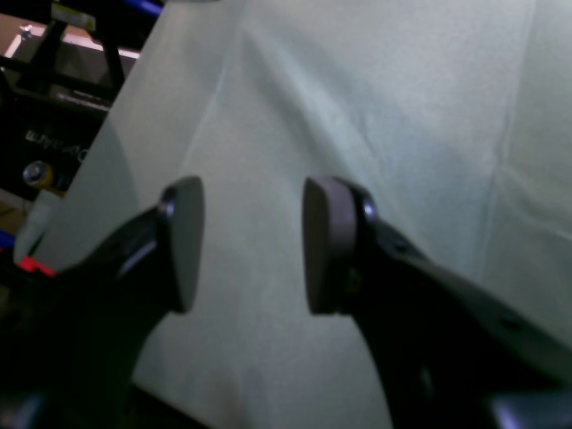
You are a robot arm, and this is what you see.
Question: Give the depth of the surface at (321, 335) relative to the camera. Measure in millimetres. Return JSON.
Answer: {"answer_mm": 233}

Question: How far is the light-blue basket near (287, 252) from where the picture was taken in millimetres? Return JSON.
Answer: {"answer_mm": null}

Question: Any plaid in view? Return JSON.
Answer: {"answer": false}

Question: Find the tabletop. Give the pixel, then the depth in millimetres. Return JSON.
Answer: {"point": [406, 89], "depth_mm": 279}

